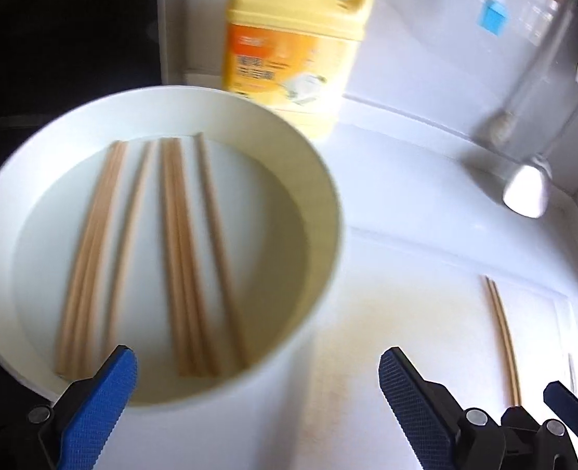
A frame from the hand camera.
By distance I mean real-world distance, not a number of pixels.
| line length point x=298, y=208 to point x=371, y=347 | 14 centimetres |
| which nearer the white bowl at x=310, y=226 or point x=132, y=80 | the white bowl at x=310, y=226 |
| point x=205, y=283 camera distance | 23 centimetres |
| distance between the white bowl at x=310, y=226 and point x=81, y=414 | 23 centimetres |
| point x=22, y=334 depth estimate | 17 centimetres |
